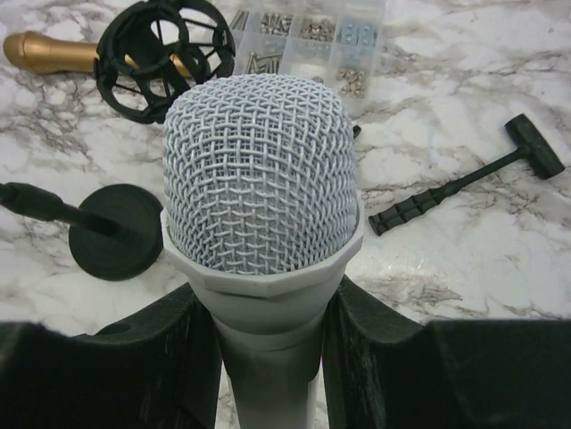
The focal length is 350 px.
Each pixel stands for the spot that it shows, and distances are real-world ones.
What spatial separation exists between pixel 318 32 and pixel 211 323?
41.8cm

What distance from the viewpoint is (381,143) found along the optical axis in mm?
393

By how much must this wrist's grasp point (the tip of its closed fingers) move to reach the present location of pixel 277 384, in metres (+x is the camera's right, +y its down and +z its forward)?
(0.003, 0.025, -0.057)

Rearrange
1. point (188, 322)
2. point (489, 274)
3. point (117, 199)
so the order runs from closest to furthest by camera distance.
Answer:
point (188, 322)
point (489, 274)
point (117, 199)

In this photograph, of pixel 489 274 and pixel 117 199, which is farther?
pixel 117 199

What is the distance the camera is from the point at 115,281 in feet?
1.254

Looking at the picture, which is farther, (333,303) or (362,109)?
(362,109)

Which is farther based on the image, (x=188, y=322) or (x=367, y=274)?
(x=367, y=274)

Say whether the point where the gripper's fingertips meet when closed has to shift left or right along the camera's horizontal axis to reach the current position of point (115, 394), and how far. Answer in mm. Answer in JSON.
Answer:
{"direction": "left", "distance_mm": 20}

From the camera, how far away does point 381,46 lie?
42.1 cm

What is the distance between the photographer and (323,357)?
0.105 metres

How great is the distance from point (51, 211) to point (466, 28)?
0.484 metres

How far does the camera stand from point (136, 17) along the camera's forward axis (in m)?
0.222

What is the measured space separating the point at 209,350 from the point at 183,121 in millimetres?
66

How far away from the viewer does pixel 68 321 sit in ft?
1.237

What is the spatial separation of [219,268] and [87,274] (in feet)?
1.269

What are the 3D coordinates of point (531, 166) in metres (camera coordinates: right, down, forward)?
(0.259, -0.053, 0.369)

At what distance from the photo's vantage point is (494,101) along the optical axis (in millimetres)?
394

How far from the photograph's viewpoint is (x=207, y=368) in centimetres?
9.6

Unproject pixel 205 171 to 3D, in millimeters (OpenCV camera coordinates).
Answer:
(-14, -8, 62)

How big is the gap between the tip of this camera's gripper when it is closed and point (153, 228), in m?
0.272

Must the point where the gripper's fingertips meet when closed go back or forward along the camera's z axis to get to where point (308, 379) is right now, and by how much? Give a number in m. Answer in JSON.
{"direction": "back", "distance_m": 0.050}

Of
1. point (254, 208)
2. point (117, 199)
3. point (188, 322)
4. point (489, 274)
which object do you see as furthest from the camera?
point (117, 199)

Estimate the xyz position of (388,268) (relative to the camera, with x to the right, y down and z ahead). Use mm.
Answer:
(104, 54, 361)

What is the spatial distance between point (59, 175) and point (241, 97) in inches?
17.51

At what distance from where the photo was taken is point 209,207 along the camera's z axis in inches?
2.47

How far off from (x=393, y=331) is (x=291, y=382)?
0.037 m
